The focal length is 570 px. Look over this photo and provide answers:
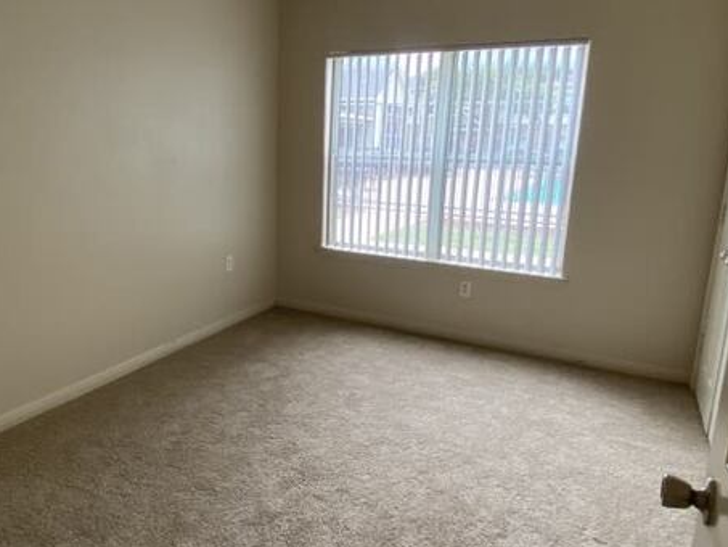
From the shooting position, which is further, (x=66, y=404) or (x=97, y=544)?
(x=66, y=404)

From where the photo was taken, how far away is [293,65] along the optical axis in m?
4.10

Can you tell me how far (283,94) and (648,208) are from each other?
253 cm

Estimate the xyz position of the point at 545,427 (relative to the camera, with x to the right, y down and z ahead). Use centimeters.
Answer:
(87, 74, 288)

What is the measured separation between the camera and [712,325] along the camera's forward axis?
316 cm

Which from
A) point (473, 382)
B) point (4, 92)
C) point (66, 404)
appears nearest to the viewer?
point (4, 92)

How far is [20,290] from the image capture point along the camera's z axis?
2523 millimetres

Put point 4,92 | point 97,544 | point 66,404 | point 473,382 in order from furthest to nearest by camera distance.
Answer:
point 473,382, point 66,404, point 4,92, point 97,544

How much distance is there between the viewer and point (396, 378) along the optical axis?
334 cm

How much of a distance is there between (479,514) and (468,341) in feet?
6.25

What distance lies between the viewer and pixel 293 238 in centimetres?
445

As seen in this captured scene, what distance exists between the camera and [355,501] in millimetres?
2189

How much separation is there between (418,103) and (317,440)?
7.72 feet

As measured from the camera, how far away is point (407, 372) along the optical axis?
11.3 ft

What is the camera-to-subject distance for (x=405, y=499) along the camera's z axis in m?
2.22

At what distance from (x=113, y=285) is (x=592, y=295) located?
9.29 ft

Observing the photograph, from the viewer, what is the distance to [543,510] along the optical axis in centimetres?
223

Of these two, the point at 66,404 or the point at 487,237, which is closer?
the point at 66,404

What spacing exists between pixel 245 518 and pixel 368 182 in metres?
2.66

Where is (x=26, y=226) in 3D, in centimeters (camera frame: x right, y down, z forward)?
(-156, -22, 250)

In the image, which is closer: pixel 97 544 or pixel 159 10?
pixel 97 544

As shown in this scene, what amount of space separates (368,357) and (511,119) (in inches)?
67.9

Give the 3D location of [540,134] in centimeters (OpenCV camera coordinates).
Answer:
(106, -85, 356)
